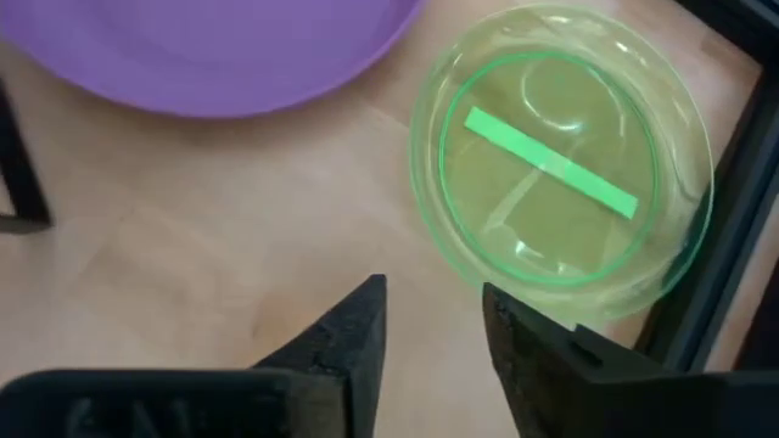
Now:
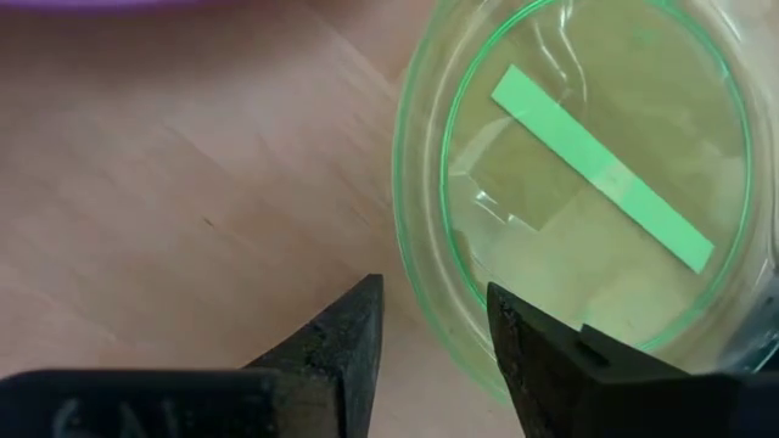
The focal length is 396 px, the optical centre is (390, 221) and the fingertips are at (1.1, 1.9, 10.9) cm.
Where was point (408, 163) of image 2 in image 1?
[419, 170]
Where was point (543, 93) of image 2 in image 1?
[496, 119]
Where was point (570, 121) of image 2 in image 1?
[518, 130]
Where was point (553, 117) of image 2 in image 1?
[506, 132]
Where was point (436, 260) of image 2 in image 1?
[446, 222]
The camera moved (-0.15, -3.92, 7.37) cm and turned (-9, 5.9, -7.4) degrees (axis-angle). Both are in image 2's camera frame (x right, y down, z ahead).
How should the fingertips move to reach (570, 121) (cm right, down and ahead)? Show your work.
In image 1: (518, 130)
Lens distortion: small
Corrected for the turn = (518, 130) rotated by (9, -5.9, 7.4) degrees = (494, 81)
Shift in x = 494 − 570 = -76 px
Pixels from centre = 494 − 390 = 104 px
Depth = (focal length × move right − pixels from centre × move ahead) ÷ shift = (396 × (-0.15) − 104 × 7.37) ÷ (-76) = (-59.4 − 766.48) ÷ (-76) = -825.88 ÷ (-76) = 10.9 cm
Right of the camera = (x − centre x) × depth ÷ focal length = (570 − 390) × 10.9 ÷ 396 = 5.0 cm
Down from the camera = (y − centre y) × depth ÷ focal length = (121 − 221) × 10.9 ÷ 396 = -2.8 cm
From the fingertips = (right, down, depth) − fingertips = (5.0, -2.8, 10.9) − (1.1, 1.9, 10.9) = (3.9, -4.7, 0.0) cm
Would closing now pinch that exact spot? no
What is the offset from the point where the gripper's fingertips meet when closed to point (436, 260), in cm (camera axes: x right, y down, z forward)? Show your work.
In image 1: (446, 222)
Lens distortion: small
Corrected for the turn = (446, 222) rotated by (9, -5.9, 7.4) degrees = (409, 164)
Shift in y = 164 − 260 = -96 px
Pixels from centre = 164 − 221 = -57 px
Depth = (focal length × move down − pixels from centre × move ahead) ÷ shift = (396 × (-3.92) − (-57) × 7.37) ÷ (-96) = (-1552.32 − (-420.09)) ÷ (-96) = -1132.23 ÷ (-96) = 11.8 cm
Right of the camera = (x − centre x) × depth ÷ focal length = (436 − 390) × 11.8 ÷ 396 = 1.4 cm
Down from the camera = (y − centre y) × depth ÷ focal length = (260 − 221) × 11.8 ÷ 396 = 1.2 cm
From the fingertips = (right, down, depth) − fingertips = (1.4, 1.2, 11.8) − (1.1, 1.9, 10.9) = (0.3, -0.7, 0.9) cm
Would closing now pinch that exact spot? maybe
